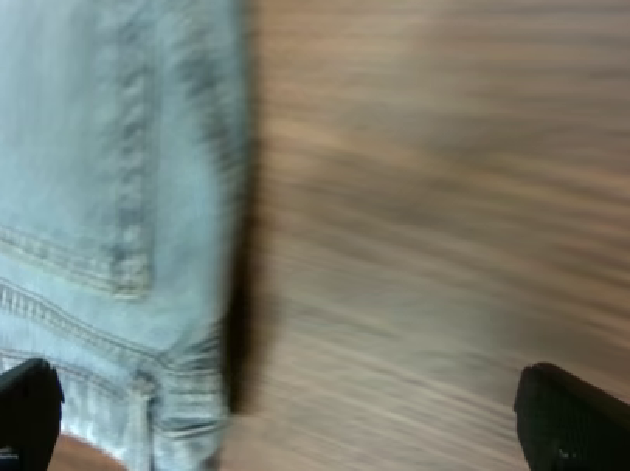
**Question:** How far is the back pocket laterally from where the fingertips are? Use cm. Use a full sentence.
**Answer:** Measured sideways from the fingers, the position of the back pocket is 11 cm left.

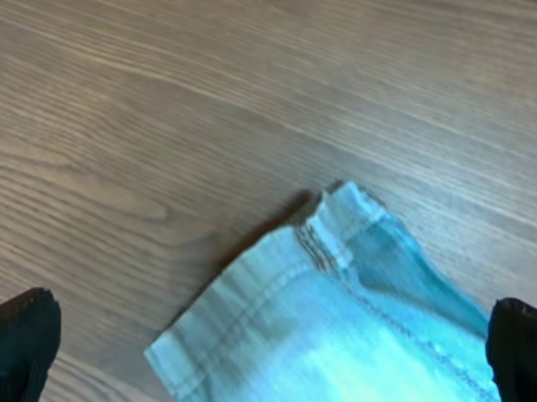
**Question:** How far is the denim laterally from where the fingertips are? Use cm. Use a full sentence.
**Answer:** Measured sideways from the fingers, the position of the denim is 4 cm right.

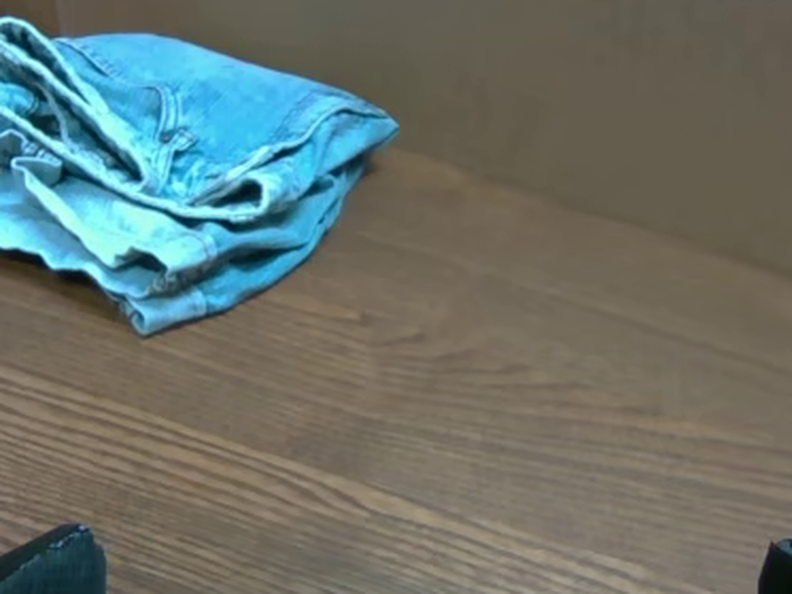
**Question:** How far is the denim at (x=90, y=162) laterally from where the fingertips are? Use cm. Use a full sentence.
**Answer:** Measured sideways from the fingers, the position of the denim is 19 cm left.

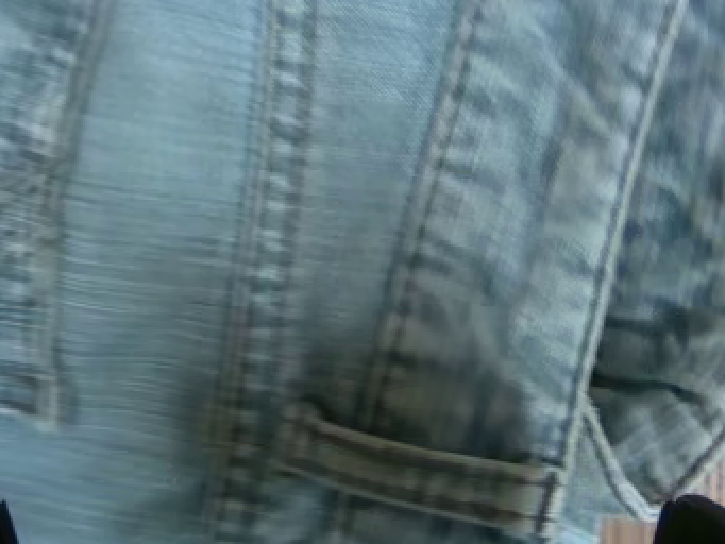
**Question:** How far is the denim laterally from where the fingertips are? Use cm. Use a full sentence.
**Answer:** Measured sideways from the fingers, the position of the denim is 2 cm left.

